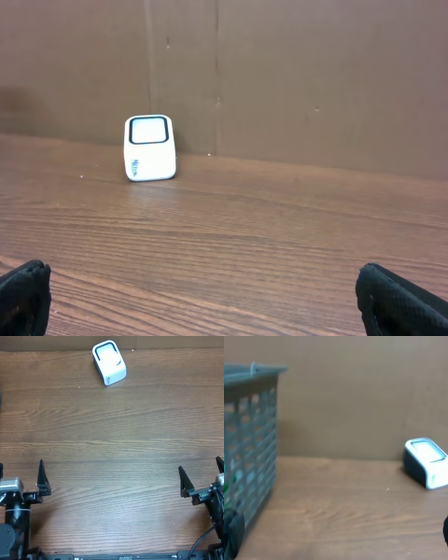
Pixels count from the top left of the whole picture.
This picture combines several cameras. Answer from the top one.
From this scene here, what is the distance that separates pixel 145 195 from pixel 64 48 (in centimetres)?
39.8

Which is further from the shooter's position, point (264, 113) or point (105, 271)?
point (264, 113)

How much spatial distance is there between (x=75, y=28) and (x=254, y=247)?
574 mm

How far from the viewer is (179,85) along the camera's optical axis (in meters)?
0.61

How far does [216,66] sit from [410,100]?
34.7cm

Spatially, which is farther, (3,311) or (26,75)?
(26,75)

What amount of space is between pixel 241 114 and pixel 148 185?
23.0 cm

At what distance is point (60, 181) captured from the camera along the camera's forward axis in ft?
1.77

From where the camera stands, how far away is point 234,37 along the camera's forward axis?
1.802 ft

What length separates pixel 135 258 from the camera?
0.37m

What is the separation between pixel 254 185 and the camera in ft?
1.78

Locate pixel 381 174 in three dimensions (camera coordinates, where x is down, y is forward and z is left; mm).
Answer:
(12, 593, -303)

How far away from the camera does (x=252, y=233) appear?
0.42 metres

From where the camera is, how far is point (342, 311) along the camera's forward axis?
0.31 meters

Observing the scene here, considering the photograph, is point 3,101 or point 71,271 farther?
point 3,101

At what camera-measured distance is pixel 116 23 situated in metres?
0.59

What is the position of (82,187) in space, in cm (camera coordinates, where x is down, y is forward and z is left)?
(3.4, 52.5, 25.0)
